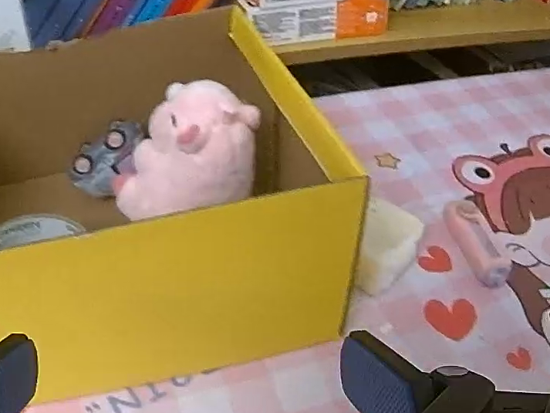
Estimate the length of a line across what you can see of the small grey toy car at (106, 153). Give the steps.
Real span: about 5.9 cm
Opposite edges: (84, 191), (127, 121)
Apparent span = sqrt((127 - 84)^2 + (191 - 121)^2) = 82 px
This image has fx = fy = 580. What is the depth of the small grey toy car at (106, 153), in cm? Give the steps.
Depth = focal length * real span / apparent span = 580 * 5.9 / 82 = 41.7 cm
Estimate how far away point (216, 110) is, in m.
0.321
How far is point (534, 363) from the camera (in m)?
0.289
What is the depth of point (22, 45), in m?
0.436
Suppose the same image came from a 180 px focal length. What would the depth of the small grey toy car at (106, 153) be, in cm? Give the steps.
Depth = focal length * real span / apparent span = 180 * 5.9 / 82 = 13.0 cm
